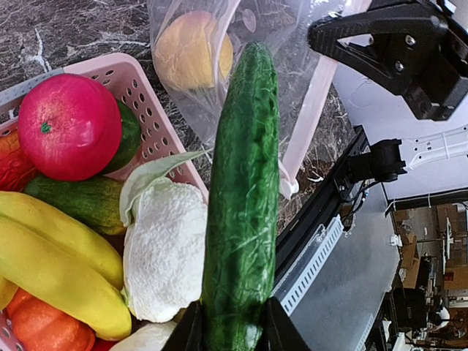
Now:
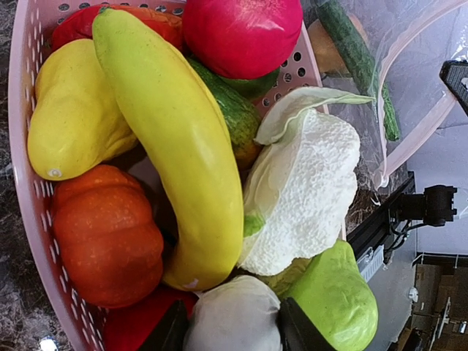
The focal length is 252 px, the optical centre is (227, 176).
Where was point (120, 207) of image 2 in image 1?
[39, 313]
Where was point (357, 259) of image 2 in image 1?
[307, 243]
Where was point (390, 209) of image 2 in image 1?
[337, 178]
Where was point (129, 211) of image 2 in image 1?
[45, 314]
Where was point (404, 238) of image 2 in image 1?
[363, 199]
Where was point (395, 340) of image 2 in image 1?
[389, 289]
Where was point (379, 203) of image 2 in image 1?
[321, 178]
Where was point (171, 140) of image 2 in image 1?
[32, 288]
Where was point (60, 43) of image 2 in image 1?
out of view
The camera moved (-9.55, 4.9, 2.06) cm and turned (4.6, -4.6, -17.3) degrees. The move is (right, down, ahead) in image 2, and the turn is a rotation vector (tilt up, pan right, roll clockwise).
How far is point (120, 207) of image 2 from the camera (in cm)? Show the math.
Match in image 1: (39, 313)
Lens distortion: too large to triangulate
Depth ≈ 10.5 cm
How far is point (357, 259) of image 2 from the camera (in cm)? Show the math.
Match in image 1: (307, 243)
Lens distortion: too large to triangulate
Depth ≈ 37.7 cm
